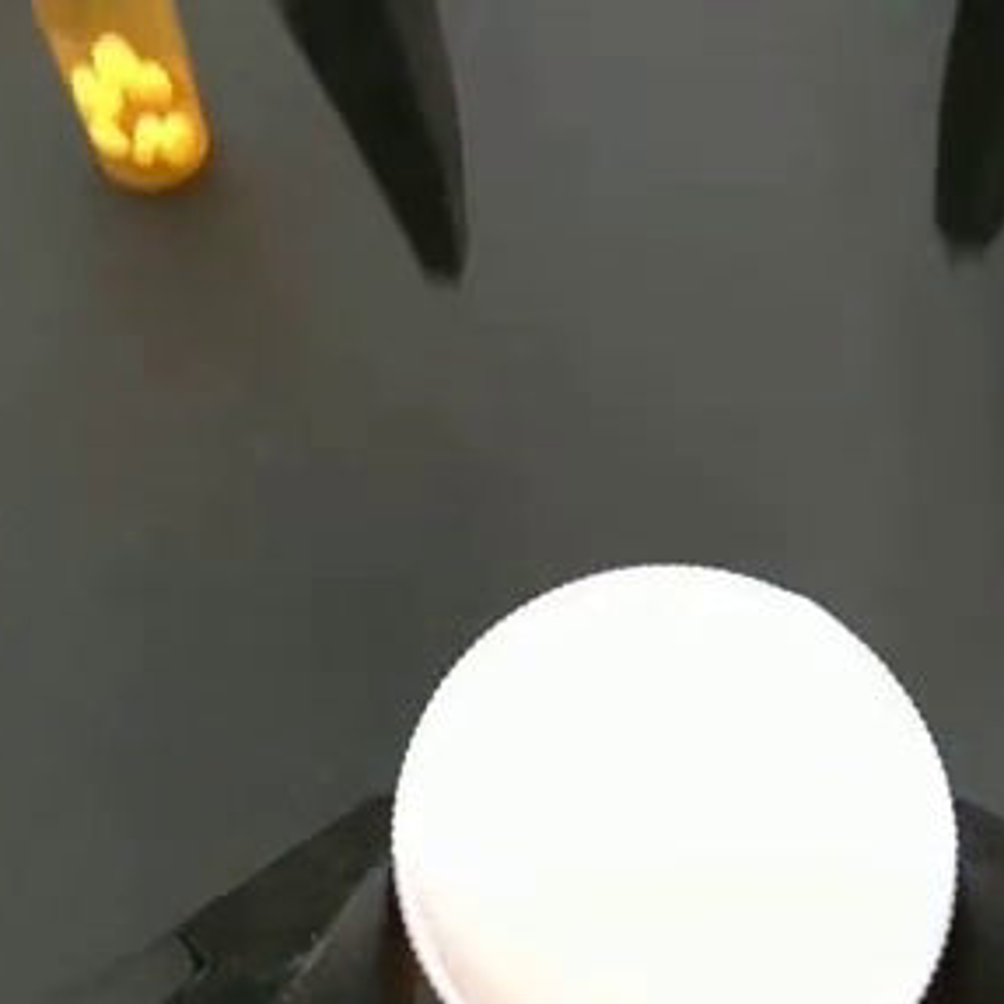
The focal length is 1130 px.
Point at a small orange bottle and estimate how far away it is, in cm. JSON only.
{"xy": [127, 82], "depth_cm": 19.7}
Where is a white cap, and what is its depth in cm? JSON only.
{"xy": [680, 806], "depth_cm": 9.5}
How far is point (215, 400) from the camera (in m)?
0.21
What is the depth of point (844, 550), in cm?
20.8
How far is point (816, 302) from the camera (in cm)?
22.3
